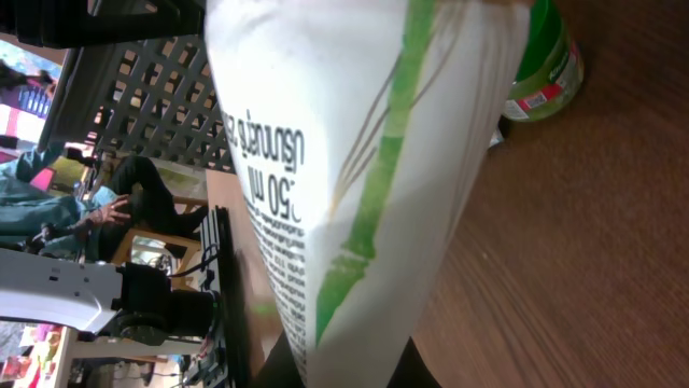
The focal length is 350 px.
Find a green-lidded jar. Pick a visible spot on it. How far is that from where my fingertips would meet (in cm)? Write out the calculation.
Where the fingertips would meet: pixel (340, 321), depth ≈ 9.5 cm
Green-lidded jar: pixel (549, 80), depth ≈ 23.0 cm
Ahead = object depth - fingertip depth = 23.0 - 9.5 = 13.5 cm
Right of the fingertips ≈ 13.9 cm
Down from the fingertips ≈ -11.0 cm
Straight-line distance = √(ahead² + right² + down²) = √(13.5² + 13.9² + (-11.0)²) = 22.3 cm
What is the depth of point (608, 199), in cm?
22.6
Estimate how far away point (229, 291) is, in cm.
52.9
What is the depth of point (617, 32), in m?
0.250
